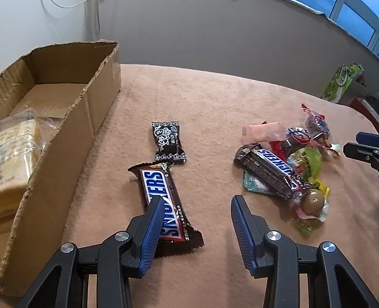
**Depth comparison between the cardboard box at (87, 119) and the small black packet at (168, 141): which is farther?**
the small black packet

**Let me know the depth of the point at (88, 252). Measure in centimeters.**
about 6.8 centimeters

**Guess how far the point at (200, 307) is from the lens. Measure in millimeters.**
about 100 millimeters

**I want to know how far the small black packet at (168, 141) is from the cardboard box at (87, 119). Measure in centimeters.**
about 7.8 centimeters

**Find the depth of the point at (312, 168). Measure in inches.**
about 6.8 inches

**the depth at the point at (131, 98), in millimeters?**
about 222 millimeters

